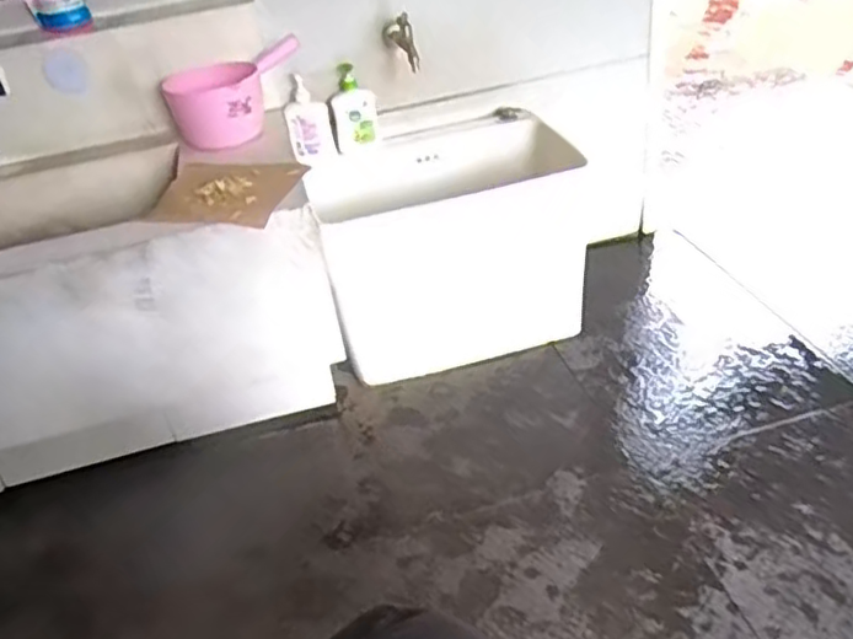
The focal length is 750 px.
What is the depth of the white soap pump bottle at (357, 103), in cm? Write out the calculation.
Endpoints: (343, 62), (360, 149)
True span ≈ 19.6 cm
Apparent span = √((360 - 343)² + (149 - 62)²) = 89 px
Distance = focal length · true span / apparent span = 750 · 19.6 / 89 = 165.2 cm
